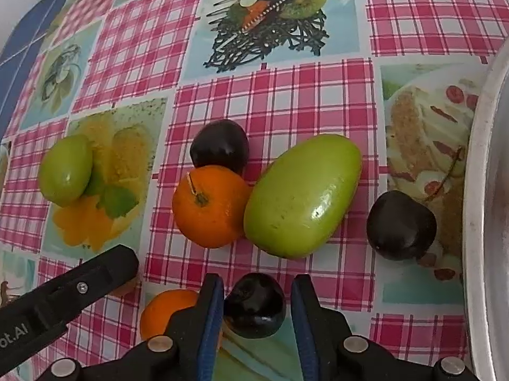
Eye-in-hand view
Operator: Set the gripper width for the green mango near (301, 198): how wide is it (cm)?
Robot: 3.4 centimeters
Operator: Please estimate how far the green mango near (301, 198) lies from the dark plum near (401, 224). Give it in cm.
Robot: 3.8 centimeters
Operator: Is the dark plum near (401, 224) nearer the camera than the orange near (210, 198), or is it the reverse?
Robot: the dark plum
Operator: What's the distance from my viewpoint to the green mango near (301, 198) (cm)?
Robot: 11.3 centimeters
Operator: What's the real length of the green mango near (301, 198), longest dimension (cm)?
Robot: 5.2 centimeters
